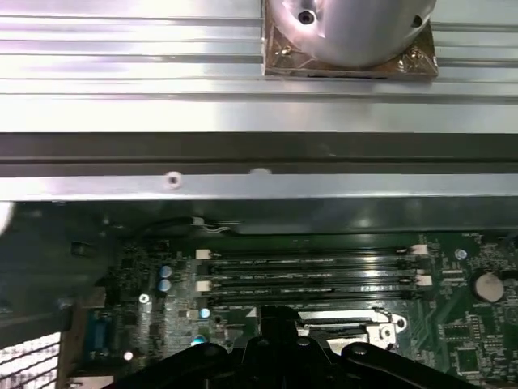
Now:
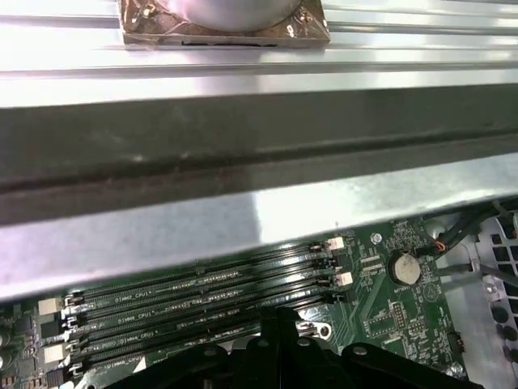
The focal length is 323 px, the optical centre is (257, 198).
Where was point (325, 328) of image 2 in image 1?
[401, 321]
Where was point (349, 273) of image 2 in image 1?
[430, 276]
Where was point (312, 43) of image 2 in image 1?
[421, 77]
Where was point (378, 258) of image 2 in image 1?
[460, 272]
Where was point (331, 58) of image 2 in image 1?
[437, 91]
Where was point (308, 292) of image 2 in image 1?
[390, 287]
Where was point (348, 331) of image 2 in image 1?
[422, 329]
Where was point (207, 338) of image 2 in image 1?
[303, 305]
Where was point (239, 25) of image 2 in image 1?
[357, 62]
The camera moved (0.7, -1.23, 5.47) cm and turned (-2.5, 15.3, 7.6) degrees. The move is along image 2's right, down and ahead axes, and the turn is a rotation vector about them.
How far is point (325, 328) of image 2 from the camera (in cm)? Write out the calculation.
In image 1: (401, 321)
Lens distortion: small
With the camera's turn undone = (401, 321) rotated by (2.5, -15.3, -7.6) degrees = (318, 283)
Disparity in y = 283 - 328 = -45 px
Pixels from centre = 283 - 198 = 85 px
Depth = (focal length * move down - pixels from centre * move ahead) / disparity = (323 * (-1.23) - 85 * 5.47) / (-45) = (-397.29 - 464.95) / (-45) = -862.24 / (-45) = 19.2 cm
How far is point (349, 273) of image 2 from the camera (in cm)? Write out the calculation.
In image 1: (430, 276)
Lens distortion: small
With the camera's turn undone = (430, 276) rotated by (2.5, -15.3, -7.6) degrees = (337, 239)
Disparity in y = 239 - 273 = -34 px
Pixels from centre = 239 - 198 = 41 px
Depth = (focal length * move down - pixels from centre * move ahead) / disparity = (323 * (-1.23) - 41 * 5.47) / (-34) = (-397.29 - 224.27) / (-34) = -621.56 / (-34) = 18.3 cm
